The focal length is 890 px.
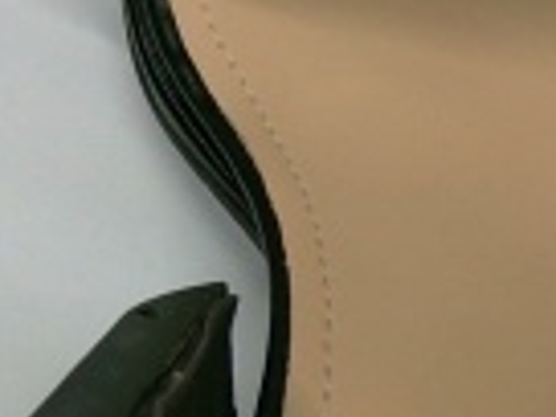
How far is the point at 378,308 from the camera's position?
3.74 inches

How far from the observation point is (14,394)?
12.7 centimetres

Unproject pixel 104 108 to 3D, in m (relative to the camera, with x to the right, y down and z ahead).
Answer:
(-0.025, -0.015, 0.141)

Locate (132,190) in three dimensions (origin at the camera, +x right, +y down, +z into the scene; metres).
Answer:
(-0.020, -0.002, 0.135)

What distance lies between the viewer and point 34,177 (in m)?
0.14

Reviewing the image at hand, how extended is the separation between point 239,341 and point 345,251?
28 millimetres

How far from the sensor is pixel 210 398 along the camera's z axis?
0.09 m

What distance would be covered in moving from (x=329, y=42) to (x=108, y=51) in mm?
40

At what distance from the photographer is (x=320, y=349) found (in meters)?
0.09

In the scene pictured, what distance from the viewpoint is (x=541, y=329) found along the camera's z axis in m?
0.09

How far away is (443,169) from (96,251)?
0.175 ft

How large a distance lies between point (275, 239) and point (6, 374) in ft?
0.16

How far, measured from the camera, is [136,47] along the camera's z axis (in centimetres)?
13.4

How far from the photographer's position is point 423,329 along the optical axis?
0.09 meters

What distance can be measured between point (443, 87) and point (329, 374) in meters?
0.04

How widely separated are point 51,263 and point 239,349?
0.03 meters

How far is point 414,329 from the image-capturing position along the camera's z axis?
93mm

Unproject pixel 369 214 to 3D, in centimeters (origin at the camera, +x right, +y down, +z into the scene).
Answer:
(1.1, 0.1, 10.4)
